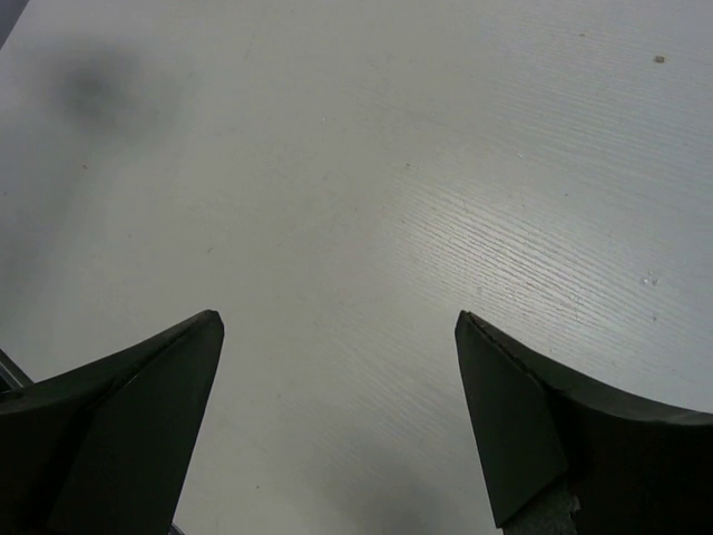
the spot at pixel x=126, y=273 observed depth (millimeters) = 416
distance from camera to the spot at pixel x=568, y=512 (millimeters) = 75
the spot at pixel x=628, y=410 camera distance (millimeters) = 69
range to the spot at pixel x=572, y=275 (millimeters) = 290
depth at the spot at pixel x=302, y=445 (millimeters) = 326
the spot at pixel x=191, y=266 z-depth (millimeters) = 393
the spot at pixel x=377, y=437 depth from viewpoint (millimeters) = 310
